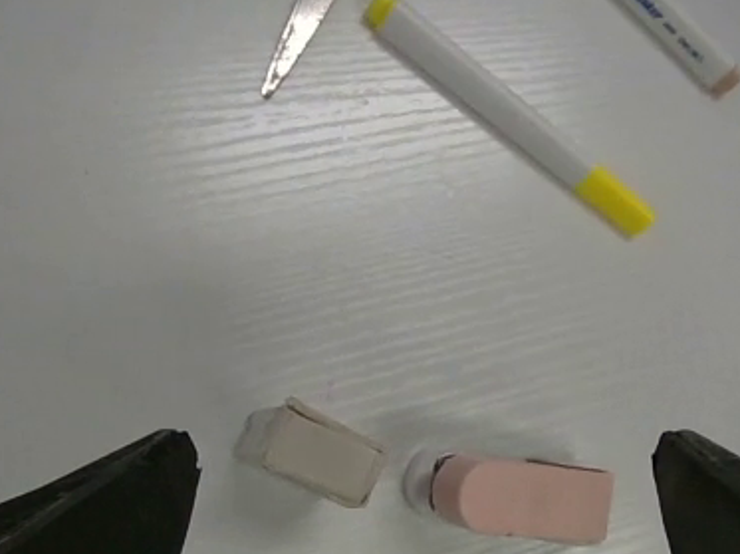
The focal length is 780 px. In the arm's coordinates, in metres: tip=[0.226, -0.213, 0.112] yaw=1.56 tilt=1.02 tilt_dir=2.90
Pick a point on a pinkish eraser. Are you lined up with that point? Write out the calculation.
Pinkish eraser: pixel (491, 497)
Where the gripper would land if lowered vertically: (363, 442)
Offset right in the picture ≈ 0.040 m
Offset up in the picture ≈ -0.017 m
Picture right, in the arm's axes = (cos(yaw), sin(yaw)) = (cos(1.56), sin(1.56)) = (0.011, 1.000)
Picture up, in the arm's axes = (-sin(yaw), cos(yaw)) = (-1.000, 0.011)
Move = offset right × picture right + offset up × picture up = 0.040 × (0.011, 1.000) + (-0.017) × (-1.000, 0.011) = (0.017, 0.040) m
Goal = tip + move = (0.226, -0.213) + (0.017, 0.040) = (0.243, -0.173) m
Distance to move = √(0.017² + 0.040²) = 0.043 m
Lined up (within 0.02 m)? 0.043 ≥ 0.02, so no
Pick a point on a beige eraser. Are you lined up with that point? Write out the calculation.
Beige eraser: pixel (292, 439)
Where the gripper would land if lowered vertically: (363, 442)
Offset right in the picture ≈ -0.018 m
Offset up in the picture ≈ 0.001 m
Picture right, in the arm's axes = (cos(yaw), sin(yaw)) = (cos(1.56), sin(1.56)) = (0.011, 1.000)
Picture up, in the arm's axes = (-sin(yaw), cos(yaw)) = (-1.000, 0.011)
Move = offset right × picture right + offset up × picture up = -0.018 × (0.011, 1.000) + 0.001 × (-1.000, 0.011) = (-0.001, -0.018) m
Goal = tip + move = (0.226, -0.213) + (-0.001, -0.018) = (0.225, -0.231) m
Distance to move = √((-0.001)² + (-0.018)²) = 0.018 m
Lined up (within 0.02 m)? 0.018 < 0.02, so yes
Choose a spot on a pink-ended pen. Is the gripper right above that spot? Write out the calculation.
Pink-ended pen: pixel (675, 30)
Where the gripper would land if lowered vertically: (363, 442)
Offset right in the picture ≈ 0.126 m
Offset up in the picture ≈ 0.149 m
Picture right, in the arm's axes = (cos(yaw), sin(yaw)) = (cos(1.56), sin(1.56)) = (0.011, 1.000)
Picture up, in the arm's axes = (-sin(yaw), cos(yaw)) = (-1.000, 0.011)
Move = offset right × picture right + offset up × picture up = 0.126 × (0.011, 1.000) + 0.149 × (-1.000, 0.011) = (-0.148, 0.128) m
Goal = tip + move = (0.226, -0.213) + (-0.148, 0.128) = (0.078, -0.085) m
Distance to move = √((-0.148)² + 0.128²) = 0.196 m
Lined up (within 0.02 m)? 0.196 ≥ 0.02, so no
